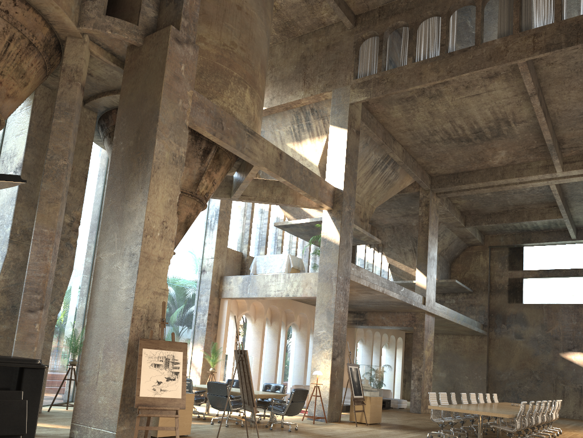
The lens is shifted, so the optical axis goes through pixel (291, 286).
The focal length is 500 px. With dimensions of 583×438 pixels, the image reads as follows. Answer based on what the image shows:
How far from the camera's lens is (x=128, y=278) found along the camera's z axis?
7386 mm

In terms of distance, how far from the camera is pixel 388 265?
89.2 feet

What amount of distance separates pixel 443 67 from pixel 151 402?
10.9 meters

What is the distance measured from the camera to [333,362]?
516 inches

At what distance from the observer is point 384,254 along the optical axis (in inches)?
1075

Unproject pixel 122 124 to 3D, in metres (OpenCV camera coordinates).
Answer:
(-2.77, -2.65, 8.19)

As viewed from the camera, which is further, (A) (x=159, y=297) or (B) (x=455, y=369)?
(B) (x=455, y=369)

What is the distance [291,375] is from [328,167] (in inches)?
1860

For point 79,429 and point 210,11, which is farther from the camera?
point 210,11

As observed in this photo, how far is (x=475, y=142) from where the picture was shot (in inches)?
671

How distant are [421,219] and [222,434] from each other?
13852 millimetres

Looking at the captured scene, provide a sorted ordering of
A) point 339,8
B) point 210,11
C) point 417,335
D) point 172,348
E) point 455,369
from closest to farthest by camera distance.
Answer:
point 172,348 → point 210,11 → point 339,8 → point 417,335 → point 455,369

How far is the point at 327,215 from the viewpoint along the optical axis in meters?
13.9

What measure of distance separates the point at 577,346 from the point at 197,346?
1913cm

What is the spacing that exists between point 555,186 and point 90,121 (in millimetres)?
16384

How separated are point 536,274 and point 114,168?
944 inches

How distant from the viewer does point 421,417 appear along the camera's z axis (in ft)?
55.7

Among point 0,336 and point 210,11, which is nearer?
point 0,336

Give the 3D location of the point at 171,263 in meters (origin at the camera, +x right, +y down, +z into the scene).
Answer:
(-14.12, -2.76, 58.67)

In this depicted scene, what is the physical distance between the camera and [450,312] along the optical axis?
2229 cm

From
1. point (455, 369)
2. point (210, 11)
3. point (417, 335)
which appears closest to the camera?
point (210, 11)

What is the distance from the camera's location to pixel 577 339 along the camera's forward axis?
80.7 feet

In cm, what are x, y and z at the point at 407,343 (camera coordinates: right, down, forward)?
(674, 330, 2911)
